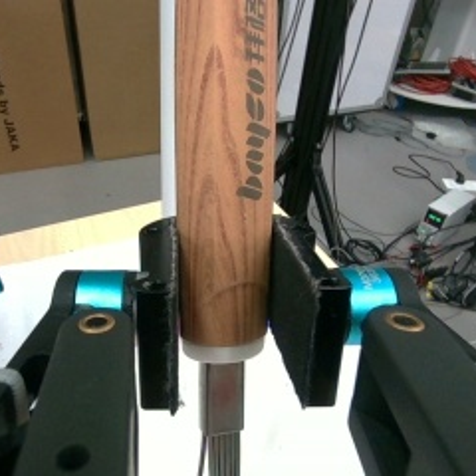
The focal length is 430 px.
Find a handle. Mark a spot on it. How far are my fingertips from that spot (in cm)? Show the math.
Where the fingertips would meet: at (211, 262), depth ≈ 11.2 cm
Handle: at (227, 54), depth ≈ 8.6 cm
Forward = object depth - fingertip depth = 8.6 - 11.2 = -2.6 cm
Right of the fingertips ≈ 0.1 cm
Down from the fingertips ≈ -4.3 cm
Distance = sqrt(forward^2 + right^2 + down^2) = sqrt((-2.6)^2 + 0.1^2 + (-4.3)^2) = 5.0 cm
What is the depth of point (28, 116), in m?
1.894
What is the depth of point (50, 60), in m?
1.783
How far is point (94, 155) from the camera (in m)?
2.154
